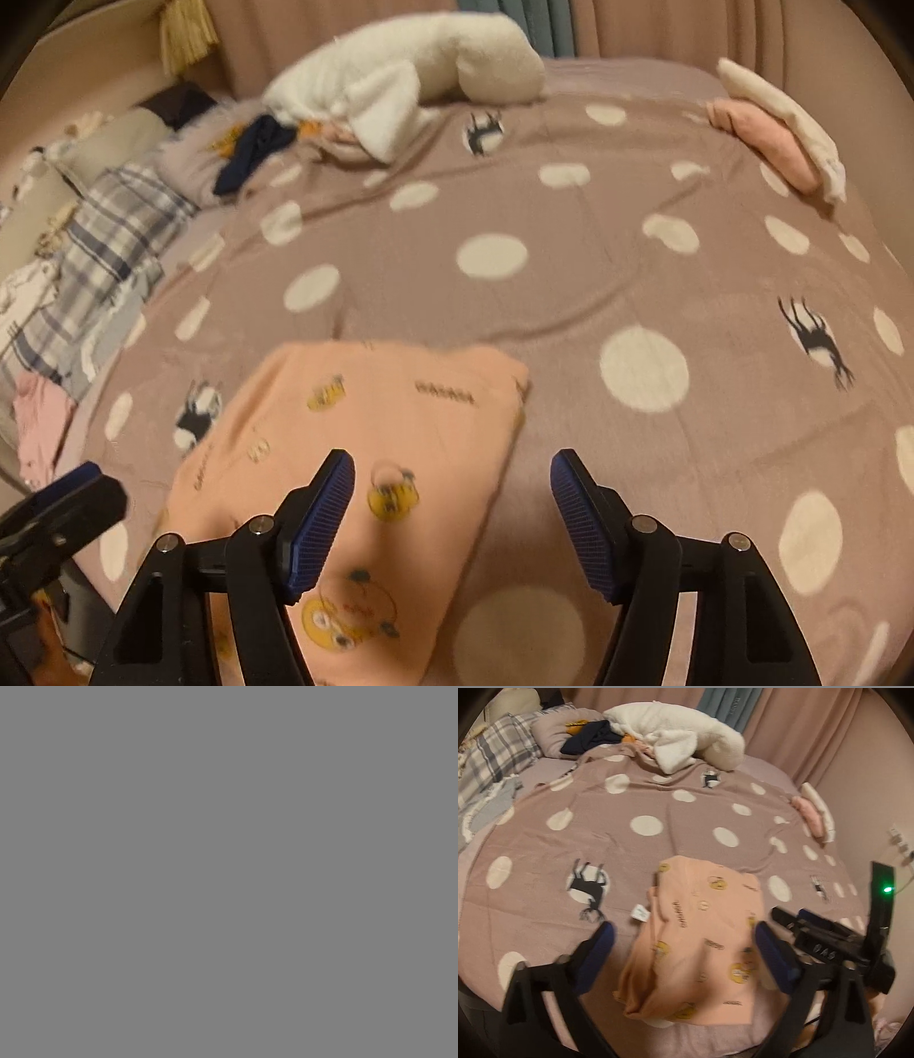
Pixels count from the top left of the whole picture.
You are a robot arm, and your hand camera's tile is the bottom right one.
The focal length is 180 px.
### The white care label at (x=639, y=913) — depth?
The distance between the lens and the white care label at (x=639, y=913) is 187 mm.

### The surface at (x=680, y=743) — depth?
The distance between the lens and the surface at (x=680, y=743) is 463 mm.

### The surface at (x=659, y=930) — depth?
The distance between the lens and the surface at (x=659, y=930) is 162 mm.

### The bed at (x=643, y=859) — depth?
The distance between the lens and the bed at (x=643, y=859) is 284 mm.

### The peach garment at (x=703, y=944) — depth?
The distance between the lens and the peach garment at (x=703, y=944) is 171 mm.

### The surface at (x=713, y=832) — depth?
The distance between the lens and the surface at (x=713, y=832) is 403 mm.

